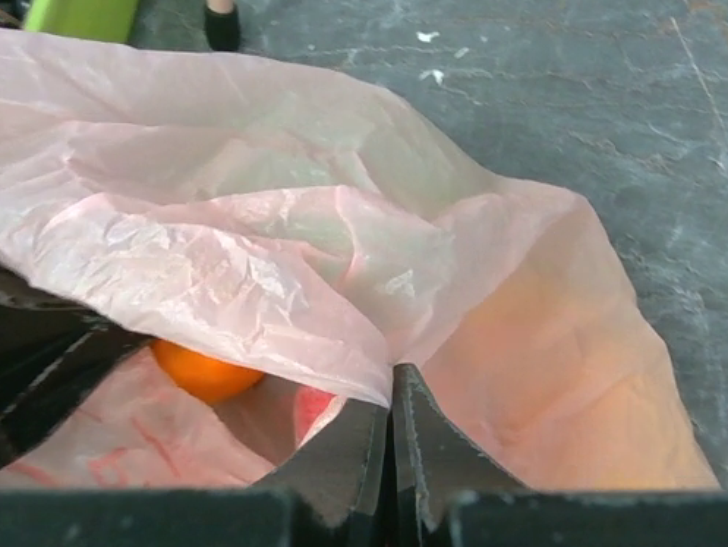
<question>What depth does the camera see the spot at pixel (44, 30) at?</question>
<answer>30.4 cm</answer>
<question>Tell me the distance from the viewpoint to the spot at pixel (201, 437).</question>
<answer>25.5 cm</answer>
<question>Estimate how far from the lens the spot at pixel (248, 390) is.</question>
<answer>26.4 cm</answer>
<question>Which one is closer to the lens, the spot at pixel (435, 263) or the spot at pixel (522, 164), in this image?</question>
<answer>the spot at pixel (435, 263)</answer>
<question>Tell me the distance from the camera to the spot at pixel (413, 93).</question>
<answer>33.0 cm</answer>
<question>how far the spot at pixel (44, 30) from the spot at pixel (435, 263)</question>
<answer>24.6 cm</answer>
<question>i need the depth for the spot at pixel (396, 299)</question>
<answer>15.3 cm</answer>
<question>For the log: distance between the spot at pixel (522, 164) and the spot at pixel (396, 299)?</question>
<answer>17.5 cm</answer>
